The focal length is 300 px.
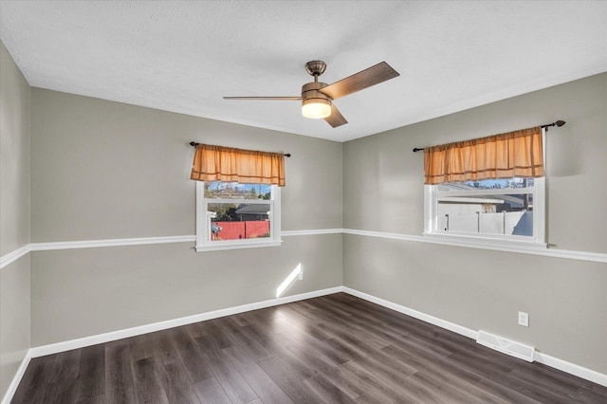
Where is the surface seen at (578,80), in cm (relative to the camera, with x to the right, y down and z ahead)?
(229, -102, 249)

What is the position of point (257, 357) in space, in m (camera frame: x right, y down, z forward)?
(-0.42, 1.43, 2.76)

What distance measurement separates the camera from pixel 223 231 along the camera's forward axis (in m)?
3.83

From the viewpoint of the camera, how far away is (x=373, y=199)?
14.3ft

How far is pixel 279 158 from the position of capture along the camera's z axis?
4.11 meters

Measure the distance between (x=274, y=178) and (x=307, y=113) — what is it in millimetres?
1912

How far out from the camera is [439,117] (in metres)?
3.53

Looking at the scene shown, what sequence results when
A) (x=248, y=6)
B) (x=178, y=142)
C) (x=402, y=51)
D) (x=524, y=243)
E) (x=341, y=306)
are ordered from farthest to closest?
1. (x=341, y=306)
2. (x=178, y=142)
3. (x=524, y=243)
4. (x=402, y=51)
5. (x=248, y=6)

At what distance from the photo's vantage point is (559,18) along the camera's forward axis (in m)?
1.76

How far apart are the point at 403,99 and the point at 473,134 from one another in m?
0.87

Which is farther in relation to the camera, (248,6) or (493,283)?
(493,283)

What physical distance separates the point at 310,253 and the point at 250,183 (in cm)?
142

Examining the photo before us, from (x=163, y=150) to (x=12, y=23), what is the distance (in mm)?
1623

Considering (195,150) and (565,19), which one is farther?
(195,150)

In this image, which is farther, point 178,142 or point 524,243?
point 178,142

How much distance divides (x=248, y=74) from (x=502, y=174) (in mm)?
2542

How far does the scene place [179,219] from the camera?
3461 mm

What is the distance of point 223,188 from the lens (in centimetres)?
382

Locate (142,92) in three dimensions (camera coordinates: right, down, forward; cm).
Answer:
(-157, -107, 292)

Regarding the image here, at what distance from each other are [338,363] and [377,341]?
623 mm

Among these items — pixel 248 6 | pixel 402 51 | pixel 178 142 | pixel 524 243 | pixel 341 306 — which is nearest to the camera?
pixel 248 6

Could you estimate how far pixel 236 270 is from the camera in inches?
152

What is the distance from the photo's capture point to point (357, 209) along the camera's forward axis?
15.2 feet
